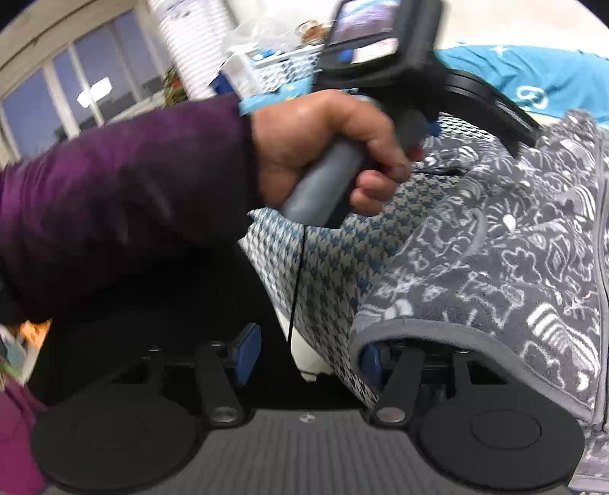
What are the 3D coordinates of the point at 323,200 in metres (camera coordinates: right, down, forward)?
(0.011, -0.039, 0.171)

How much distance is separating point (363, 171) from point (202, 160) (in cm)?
9.9

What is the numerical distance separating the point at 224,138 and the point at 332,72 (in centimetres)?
8.7

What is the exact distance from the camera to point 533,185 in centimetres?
23.3

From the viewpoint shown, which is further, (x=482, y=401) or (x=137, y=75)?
(x=137, y=75)

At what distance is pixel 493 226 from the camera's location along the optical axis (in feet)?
0.667

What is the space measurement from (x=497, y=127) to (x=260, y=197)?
17.7 centimetres

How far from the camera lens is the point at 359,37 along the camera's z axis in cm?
13.5

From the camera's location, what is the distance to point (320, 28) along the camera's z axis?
31.68 inches

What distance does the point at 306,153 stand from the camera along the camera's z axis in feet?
0.535

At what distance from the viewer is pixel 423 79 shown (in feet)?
0.421

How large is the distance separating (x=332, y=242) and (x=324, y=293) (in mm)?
59

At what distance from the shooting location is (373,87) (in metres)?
0.146

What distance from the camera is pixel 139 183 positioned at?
140 millimetres

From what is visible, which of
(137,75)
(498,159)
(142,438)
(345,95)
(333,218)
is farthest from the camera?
(137,75)

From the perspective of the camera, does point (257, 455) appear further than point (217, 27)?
No

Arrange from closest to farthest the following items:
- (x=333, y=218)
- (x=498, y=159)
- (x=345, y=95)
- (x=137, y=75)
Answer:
1. (x=345, y=95)
2. (x=333, y=218)
3. (x=498, y=159)
4. (x=137, y=75)

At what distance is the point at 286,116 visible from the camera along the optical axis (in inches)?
6.04

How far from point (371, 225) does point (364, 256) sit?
49 mm

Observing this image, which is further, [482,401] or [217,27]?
[217,27]

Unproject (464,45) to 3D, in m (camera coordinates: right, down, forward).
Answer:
(0.415, -0.570, 0.481)

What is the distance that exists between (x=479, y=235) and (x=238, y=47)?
918 mm

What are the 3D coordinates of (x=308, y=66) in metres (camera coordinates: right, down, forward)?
(0.013, -0.681, 0.803)
